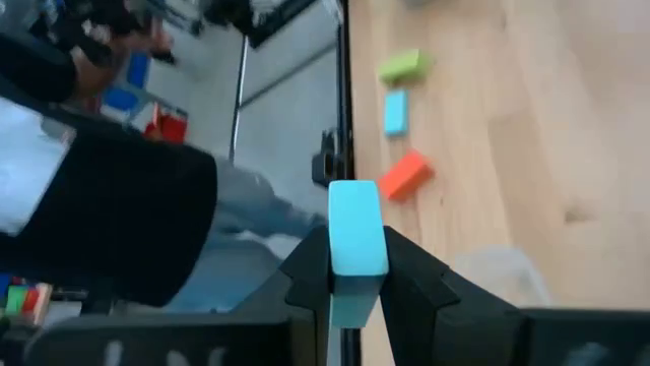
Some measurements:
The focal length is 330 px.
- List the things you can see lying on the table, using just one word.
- Blocks
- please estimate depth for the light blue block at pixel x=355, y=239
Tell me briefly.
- 9.0 cm, roughly.
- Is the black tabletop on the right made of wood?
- It looks like wood, but it's light tan, not black.
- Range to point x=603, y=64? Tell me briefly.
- Maybe 31.2 cm.
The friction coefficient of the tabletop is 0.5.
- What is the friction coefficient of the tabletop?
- The tabletop's friction coefficient is 0.5.
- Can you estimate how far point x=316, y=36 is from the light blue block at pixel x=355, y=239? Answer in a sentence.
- It's about 232.4 cm.
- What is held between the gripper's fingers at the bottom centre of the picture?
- A light blue block.
